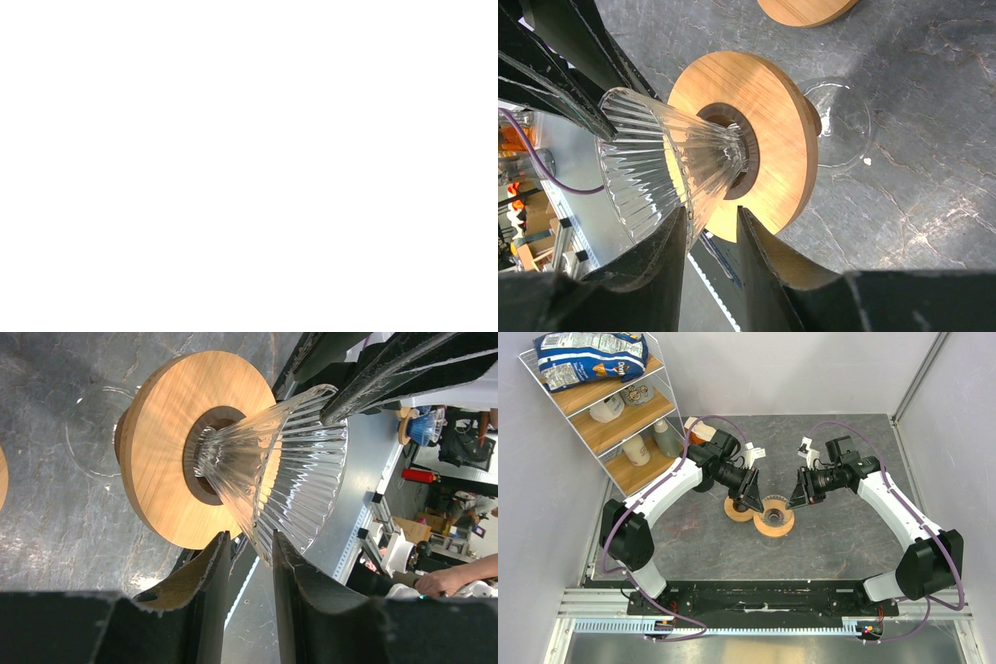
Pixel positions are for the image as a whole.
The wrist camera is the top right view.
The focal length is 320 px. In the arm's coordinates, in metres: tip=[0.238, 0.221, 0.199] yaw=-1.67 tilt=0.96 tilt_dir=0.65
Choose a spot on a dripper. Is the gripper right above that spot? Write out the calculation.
Dripper: at (656, 168)
Spot straight below the gripper: (765, 193)
Gap right in the picture ≈ -0.062 m
Gap up in the picture ≈ 0.011 m
Picture right, in the arm's axes = (cos(yaw), sin(yaw)) = (cos(-1.67), sin(-1.67)) = (-0.099, -0.995)
Picture up, in the arm's axes = (-sin(yaw), cos(yaw)) = (0.995, -0.099)
Move = gap right × picture right + gap up × picture up = -0.062 × (-0.099, -0.995) + 0.011 × (0.995, -0.099) = (0.017, 0.061) m
Target = tip + move = (0.238, 0.221) + (0.017, 0.061) = (0.255, 0.282) m
Distance to move = √(0.017² + 0.061²) = 0.063 m
Lined up (within 0.02 m)? 0.063 ≥ 0.02, so no
